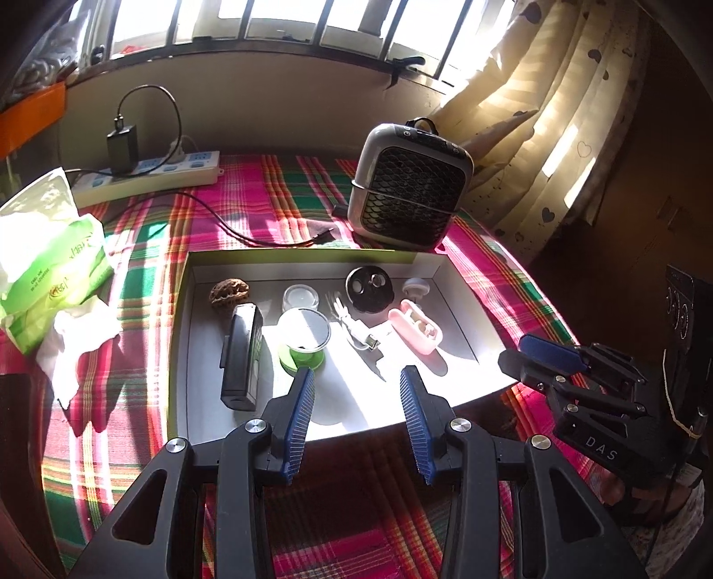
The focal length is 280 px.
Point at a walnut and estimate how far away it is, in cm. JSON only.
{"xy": [231, 292], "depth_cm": 17.7}
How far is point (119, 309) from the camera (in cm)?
16.3
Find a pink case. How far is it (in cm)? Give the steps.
Location: (412, 332)
Endpoints: (396, 309), (435, 347)
Size in the image = sqrt((435 - 396)^2 + (347 - 309)^2) = 54 px
Actual size ≈ 4.4 cm
Distance from the camera = focal length * actual size / size in the image = 280 * 4.4 / 54 = 22.8 cm
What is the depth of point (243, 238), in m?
0.25
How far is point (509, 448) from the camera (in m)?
0.07
